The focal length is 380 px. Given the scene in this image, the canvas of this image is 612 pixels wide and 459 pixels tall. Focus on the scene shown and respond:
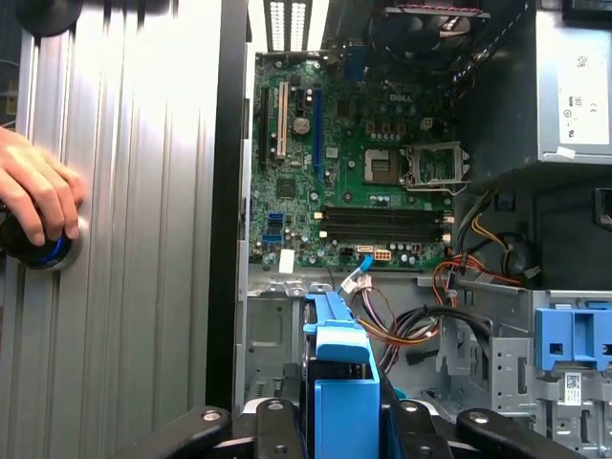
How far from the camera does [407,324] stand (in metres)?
0.396

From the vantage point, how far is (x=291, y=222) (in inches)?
16.99

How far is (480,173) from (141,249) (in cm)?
38.8

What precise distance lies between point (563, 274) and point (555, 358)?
0.159 meters

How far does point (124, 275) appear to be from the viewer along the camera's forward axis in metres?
0.439

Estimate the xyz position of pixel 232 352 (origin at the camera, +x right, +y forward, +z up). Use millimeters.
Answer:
(-52, 269, -84)

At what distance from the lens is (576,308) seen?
0.297m

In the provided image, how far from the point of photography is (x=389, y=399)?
0.123 m

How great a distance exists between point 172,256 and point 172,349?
0.108 metres

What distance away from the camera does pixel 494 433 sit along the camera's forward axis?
98 mm

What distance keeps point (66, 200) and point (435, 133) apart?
0.417m

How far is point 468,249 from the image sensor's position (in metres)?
0.448

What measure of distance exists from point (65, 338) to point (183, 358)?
13.6cm

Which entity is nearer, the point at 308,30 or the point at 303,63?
the point at 308,30

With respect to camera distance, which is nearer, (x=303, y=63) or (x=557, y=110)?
(x=557, y=110)

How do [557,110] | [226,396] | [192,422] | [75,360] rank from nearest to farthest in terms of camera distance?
[192,422]
[226,396]
[557,110]
[75,360]

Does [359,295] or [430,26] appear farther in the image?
[359,295]

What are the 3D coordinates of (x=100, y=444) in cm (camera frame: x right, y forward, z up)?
(-23.4, 42.6, -23.9)

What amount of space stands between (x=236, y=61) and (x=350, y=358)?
23.9 cm

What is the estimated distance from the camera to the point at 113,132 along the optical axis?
0.445 meters

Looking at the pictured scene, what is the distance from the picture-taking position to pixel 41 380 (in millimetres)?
425

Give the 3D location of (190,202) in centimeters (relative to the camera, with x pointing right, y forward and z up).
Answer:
(-13.6, 44.6, 3.8)

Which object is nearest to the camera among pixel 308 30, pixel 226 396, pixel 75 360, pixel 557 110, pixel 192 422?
pixel 192 422
